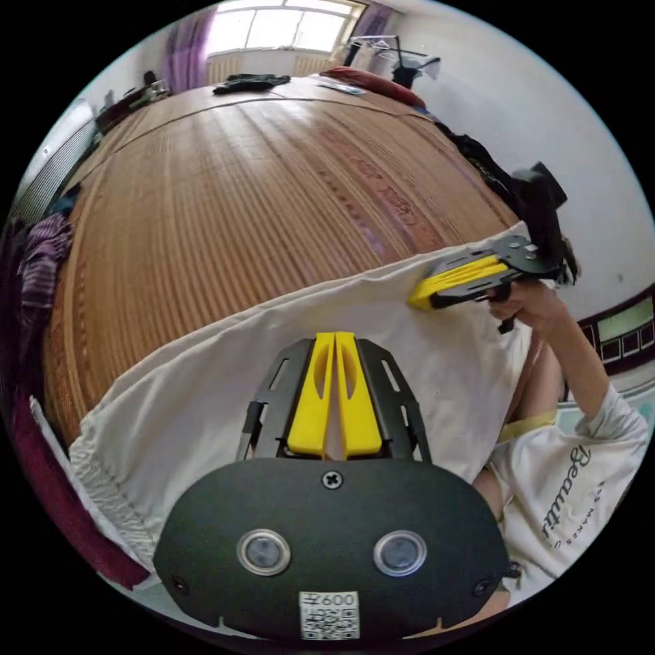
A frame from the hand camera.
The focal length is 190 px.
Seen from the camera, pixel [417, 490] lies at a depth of 0.042 metres.
